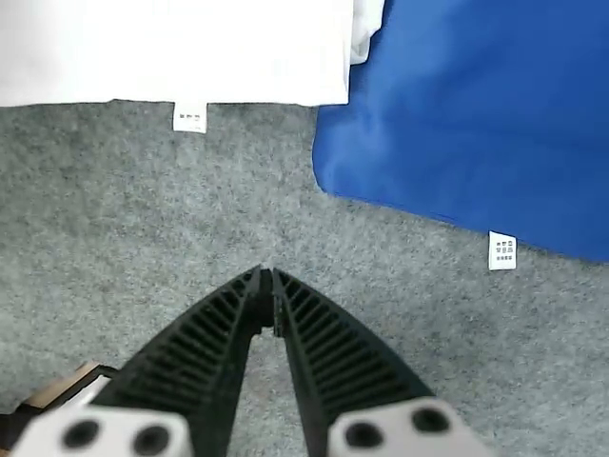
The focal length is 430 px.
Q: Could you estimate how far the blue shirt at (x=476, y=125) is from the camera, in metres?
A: 0.18 m
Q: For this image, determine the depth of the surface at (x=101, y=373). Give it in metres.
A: 0.26 m
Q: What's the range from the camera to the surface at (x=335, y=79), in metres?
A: 0.17 m
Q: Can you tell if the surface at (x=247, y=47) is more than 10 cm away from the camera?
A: yes
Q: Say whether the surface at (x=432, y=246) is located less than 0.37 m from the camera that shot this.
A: yes
